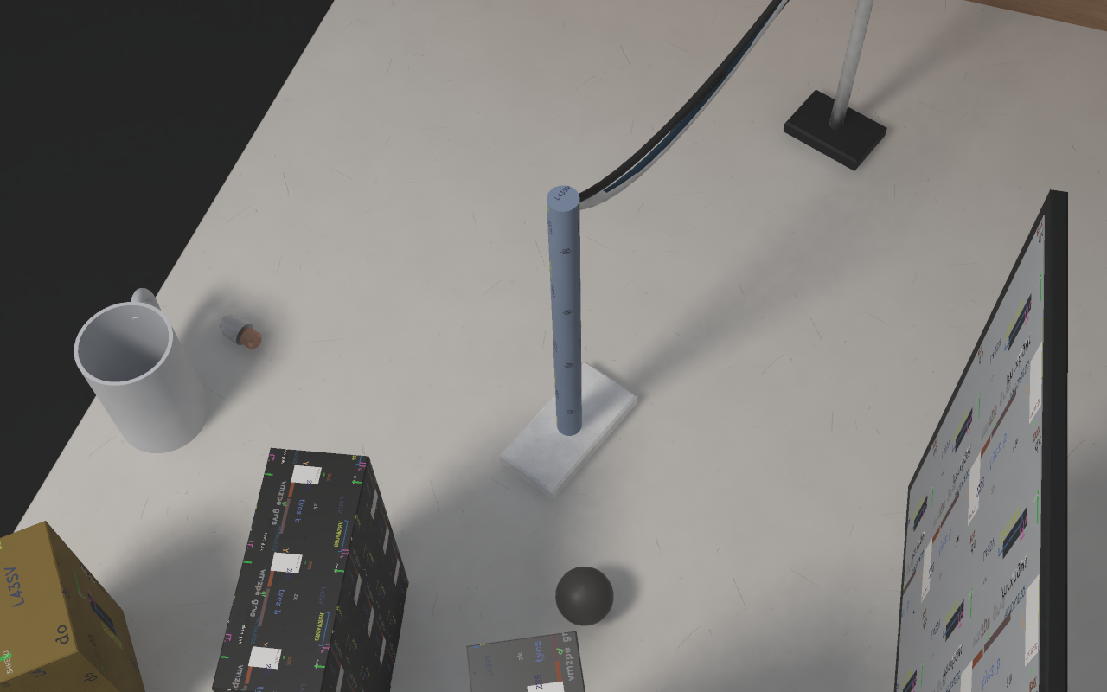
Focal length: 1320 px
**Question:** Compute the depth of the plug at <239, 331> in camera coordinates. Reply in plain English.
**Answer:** I'd say 1.097m.

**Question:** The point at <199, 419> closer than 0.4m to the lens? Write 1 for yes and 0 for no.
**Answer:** 0

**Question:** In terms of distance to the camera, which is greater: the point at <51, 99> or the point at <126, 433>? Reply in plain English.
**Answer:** Probably the point at <51, 99>.

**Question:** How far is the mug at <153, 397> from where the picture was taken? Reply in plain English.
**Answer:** I'd say 0.993m.

